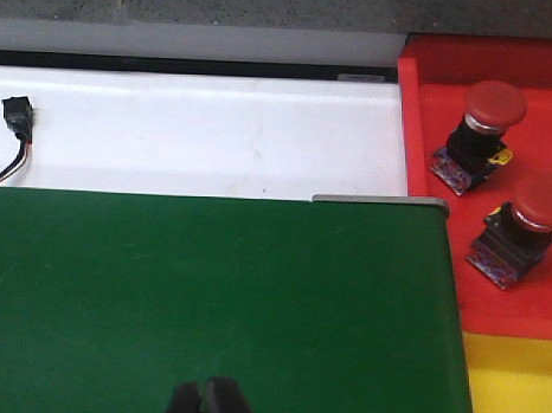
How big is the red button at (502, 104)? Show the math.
True size ≈ 3.6 cm
Opposite edges: (466, 104), (526, 104)
Size in the image = 526 - 466 = 60 px
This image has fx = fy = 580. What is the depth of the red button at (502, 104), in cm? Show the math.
Distance = focal length × true size / size in the image = 580 × 3.6 / 60 = 34.8 cm
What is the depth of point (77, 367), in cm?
30.0
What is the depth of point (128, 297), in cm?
31.8
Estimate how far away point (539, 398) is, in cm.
34.8
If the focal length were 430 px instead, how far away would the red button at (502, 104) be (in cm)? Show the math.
Distance = focal length × true size / size in the image = 430 × 3.6 / 60 = 25.8 cm
